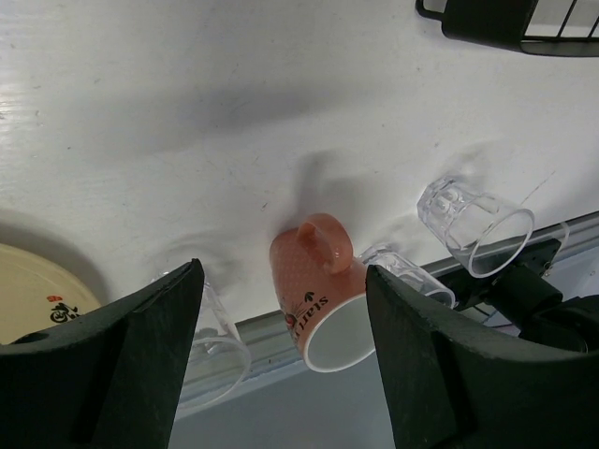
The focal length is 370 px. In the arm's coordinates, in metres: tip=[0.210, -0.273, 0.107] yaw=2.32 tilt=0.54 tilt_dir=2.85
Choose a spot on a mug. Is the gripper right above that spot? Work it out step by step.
Mug: at (319, 278)
Going straight down, the gripper lands at: (215, 171)
Error right in the image ≈ 0.039 m
Error up in the image ≈ -0.050 m
Image right, in the arm's axes = (cos(yaw), sin(yaw)) = (cos(2.32), sin(2.32)) = (-0.681, 0.732)
Image up, in the arm's axes = (-sin(yaw), cos(yaw)) = (-0.732, -0.681)
Move = error right × image right + error up × image up = 0.039 × (-0.681, 0.732) + (-0.050) × (-0.732, -0.681) = (0.010, 0.063) m
New position = tip + move = (0.210, -0.273) + (0.010, 0.063) = (0.220, -0.210) m
Distance to move = √(0.010² + 0.063²) = 0.064 m
Lined up (within 0.02 m)? 0.064 ≥ 0.02, so no
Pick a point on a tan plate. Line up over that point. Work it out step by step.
Tan plate: at (42, 296)
Going straight down, the gripper lands at: (215, 171)
Error right in the image ≈ -0.113 m
Error up in the image ≈ -0.056 m
Image right, in the arm's axes = (cos(yaw), sin(yaw)) = (cos(2.32), sin(2.32)) = (-0.681, 0.732)
Image up, in the arm's axes = (-sin(yaw), cos(yaw)) = (-0.732, -0.681)
Move = error right × image right + error up × image up = -0.113 × (-0.681, 0.732) + (-0.056) × (-0.732, -0.681) = (0.118, -0.045) m
New position = tip + move = (0.210, -0.273) + (0.118, -0.045) = (0.328, -0.318) m
Distance to move = √(0.118² + (-0.045)²) = 0.126 m
Already lined up (within 0.02 m)? 0.126 ≥ 0.02, so no
